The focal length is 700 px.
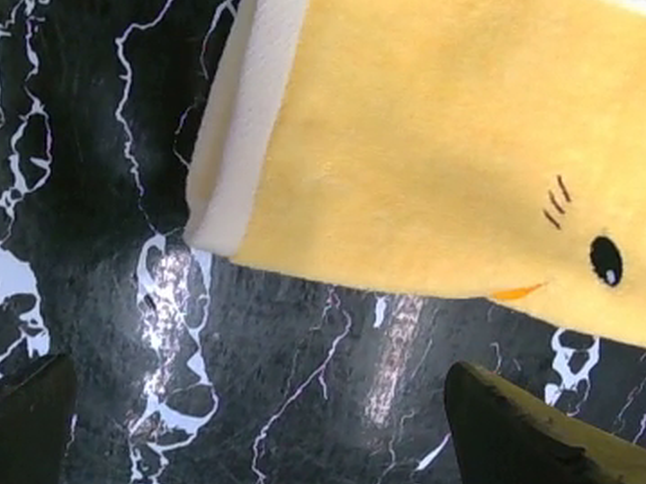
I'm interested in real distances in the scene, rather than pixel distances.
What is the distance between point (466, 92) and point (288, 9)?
63mm

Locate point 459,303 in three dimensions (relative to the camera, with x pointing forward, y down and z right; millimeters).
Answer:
(262, 23, 50)

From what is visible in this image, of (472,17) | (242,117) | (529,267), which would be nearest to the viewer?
(242,117)

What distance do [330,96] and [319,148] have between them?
1.5 centimetres

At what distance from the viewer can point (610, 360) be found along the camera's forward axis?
29.5 cm

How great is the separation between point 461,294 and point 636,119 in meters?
0.09

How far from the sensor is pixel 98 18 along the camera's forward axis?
0.20m

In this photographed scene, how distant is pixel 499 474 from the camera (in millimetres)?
121

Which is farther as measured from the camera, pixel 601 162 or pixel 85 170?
pixel 601 162

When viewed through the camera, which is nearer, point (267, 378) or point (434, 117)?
point (434, 117)

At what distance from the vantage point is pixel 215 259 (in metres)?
0.23

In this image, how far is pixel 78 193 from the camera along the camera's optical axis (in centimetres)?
20.5

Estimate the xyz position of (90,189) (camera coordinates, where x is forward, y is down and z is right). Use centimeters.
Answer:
(20.6, -1.6, -6.9)

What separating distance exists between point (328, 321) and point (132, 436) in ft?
0.26

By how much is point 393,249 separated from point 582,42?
0.296 feet

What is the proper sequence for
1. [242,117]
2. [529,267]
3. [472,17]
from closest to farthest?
1. [242,117]
2. [472,17]
3. [529,267]

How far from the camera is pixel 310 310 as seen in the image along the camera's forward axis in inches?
9.53

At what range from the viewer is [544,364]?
0.28m

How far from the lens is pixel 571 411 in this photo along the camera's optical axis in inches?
11.64

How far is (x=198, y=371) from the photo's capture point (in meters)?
0.23

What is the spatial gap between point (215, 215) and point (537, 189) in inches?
4.33

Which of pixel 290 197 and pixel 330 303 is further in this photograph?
pixel 330 303

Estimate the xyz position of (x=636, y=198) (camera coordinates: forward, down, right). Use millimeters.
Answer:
(255, -15, 109)
